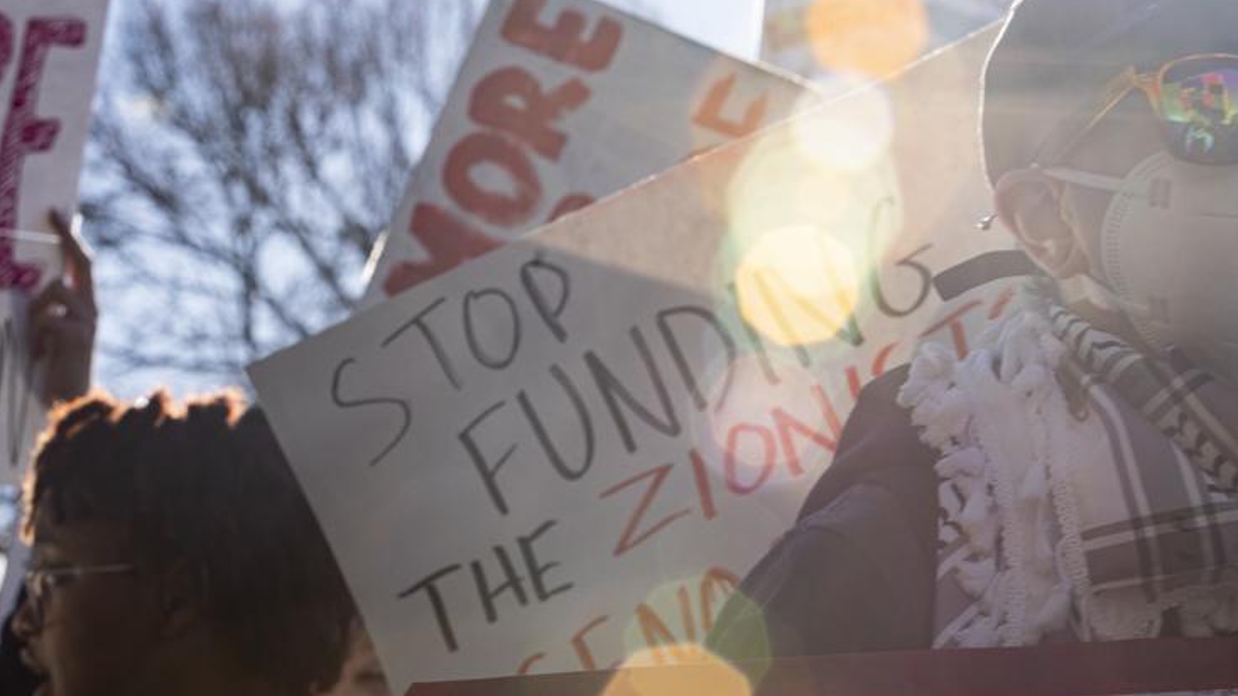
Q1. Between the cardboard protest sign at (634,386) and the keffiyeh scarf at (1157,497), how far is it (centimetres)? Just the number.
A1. 70

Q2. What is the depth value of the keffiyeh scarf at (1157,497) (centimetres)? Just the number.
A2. 132

